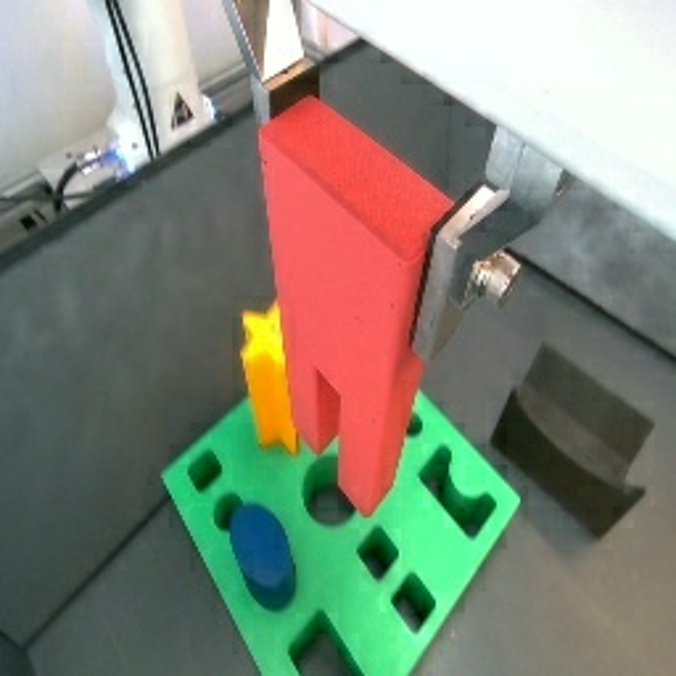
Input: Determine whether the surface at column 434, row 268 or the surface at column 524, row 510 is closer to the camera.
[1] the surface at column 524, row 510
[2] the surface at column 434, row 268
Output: [2]
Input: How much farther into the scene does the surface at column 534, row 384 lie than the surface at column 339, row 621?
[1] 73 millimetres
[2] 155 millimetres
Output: [2]
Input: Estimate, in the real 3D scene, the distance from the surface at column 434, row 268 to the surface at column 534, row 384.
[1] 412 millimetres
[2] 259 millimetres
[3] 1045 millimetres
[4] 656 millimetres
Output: [1]
